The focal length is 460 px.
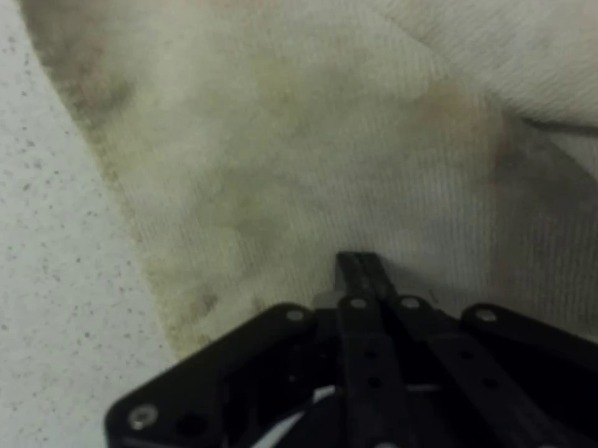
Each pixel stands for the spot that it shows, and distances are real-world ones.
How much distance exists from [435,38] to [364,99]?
0.087 feet

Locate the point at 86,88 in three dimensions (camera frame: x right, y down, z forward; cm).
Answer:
(-7.3, -4.7, 15.3)

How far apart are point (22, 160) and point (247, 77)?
9.2 cm

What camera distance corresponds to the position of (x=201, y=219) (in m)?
0.168

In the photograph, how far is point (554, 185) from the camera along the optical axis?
5.76 inches

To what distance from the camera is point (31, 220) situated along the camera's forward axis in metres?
0.175

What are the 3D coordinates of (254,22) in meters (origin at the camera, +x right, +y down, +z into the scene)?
(-0.014, -0.063, 0.143)

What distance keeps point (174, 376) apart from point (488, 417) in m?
0.061

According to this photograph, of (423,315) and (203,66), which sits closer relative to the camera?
(423,315)

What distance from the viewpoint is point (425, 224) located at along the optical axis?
15.6 centimetres

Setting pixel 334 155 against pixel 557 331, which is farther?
pixel 334 155

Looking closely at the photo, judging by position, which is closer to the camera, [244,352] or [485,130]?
[244,352]

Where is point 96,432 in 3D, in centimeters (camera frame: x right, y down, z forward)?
(-3.6, 3.7, 7.9)

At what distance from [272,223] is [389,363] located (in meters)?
0.081

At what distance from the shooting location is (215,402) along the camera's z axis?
91 millimetres

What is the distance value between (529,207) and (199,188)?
0.110 metres

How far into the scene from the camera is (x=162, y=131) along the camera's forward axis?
15.9 centimetres

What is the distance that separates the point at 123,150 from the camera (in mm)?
161

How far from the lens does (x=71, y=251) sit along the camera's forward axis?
180 mm

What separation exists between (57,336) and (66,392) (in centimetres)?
3.1

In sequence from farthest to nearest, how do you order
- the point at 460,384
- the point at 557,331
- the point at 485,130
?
the point at 485,130
the point at 557,331
the point at 460,384

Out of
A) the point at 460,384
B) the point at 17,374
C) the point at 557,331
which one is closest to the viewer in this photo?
the point at 460,384

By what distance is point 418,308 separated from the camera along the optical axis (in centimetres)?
12.7
